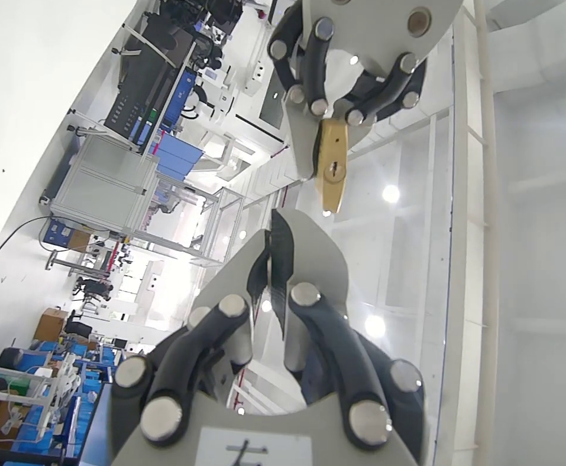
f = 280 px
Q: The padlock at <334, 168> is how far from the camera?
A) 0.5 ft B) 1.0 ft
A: A
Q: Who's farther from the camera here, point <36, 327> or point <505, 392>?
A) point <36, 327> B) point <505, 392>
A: A
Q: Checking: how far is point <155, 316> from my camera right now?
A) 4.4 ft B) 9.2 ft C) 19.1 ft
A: C
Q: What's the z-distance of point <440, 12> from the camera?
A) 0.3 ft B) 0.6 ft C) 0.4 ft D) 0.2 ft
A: C
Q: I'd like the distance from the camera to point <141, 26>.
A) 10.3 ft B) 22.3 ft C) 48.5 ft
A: A
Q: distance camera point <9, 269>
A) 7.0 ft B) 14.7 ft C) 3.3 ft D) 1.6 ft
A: A
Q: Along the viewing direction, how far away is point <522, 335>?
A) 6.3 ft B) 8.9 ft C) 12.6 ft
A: B
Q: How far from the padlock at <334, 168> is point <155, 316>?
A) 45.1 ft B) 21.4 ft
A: B
